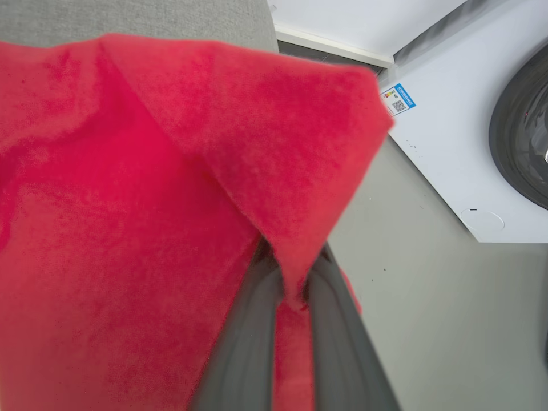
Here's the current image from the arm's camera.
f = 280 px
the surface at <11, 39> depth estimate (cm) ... 14.0
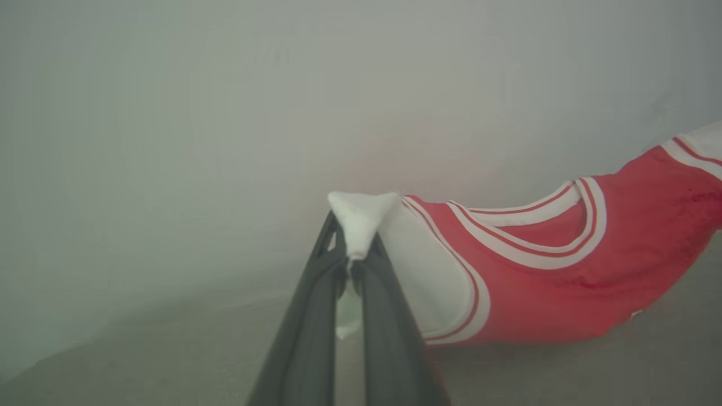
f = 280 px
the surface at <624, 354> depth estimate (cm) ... 23.3
